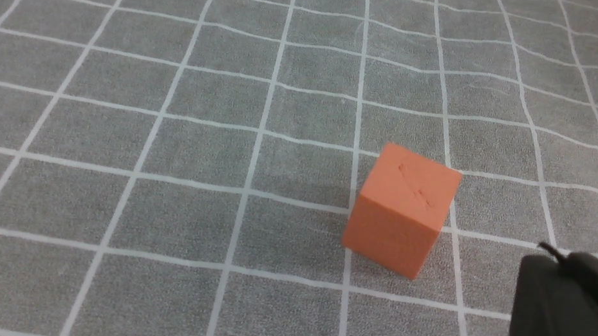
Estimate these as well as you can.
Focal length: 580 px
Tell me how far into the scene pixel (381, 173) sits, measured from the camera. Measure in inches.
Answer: 9.2
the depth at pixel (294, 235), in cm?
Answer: 25.1
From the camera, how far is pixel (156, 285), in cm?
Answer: 22.7
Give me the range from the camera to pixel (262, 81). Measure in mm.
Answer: 318
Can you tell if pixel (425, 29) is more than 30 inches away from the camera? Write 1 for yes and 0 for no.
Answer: 0
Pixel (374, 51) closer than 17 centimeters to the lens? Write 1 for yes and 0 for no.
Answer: 0
